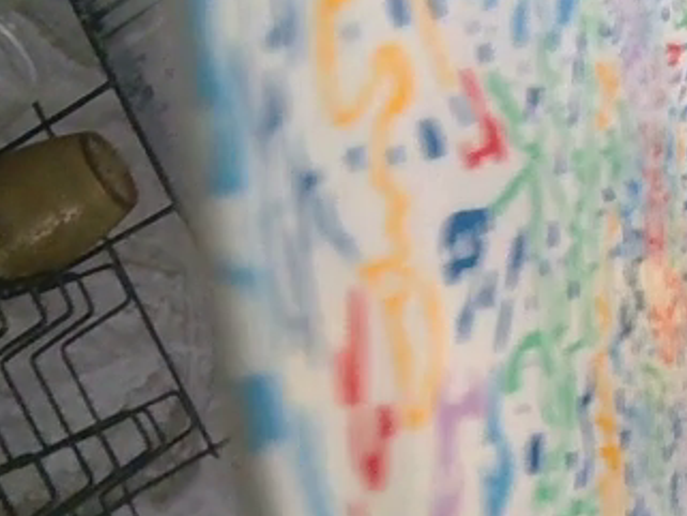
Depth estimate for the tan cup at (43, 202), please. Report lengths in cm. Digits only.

49.4

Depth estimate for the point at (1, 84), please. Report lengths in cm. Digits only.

47.5

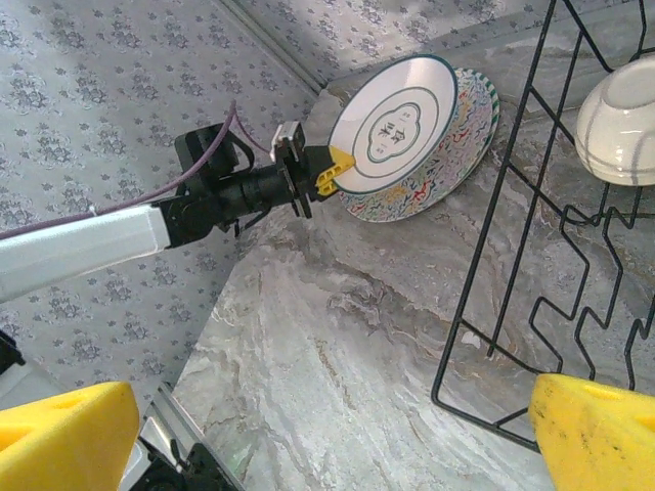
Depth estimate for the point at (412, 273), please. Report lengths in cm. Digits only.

49.9

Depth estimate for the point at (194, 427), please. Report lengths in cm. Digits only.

66.6

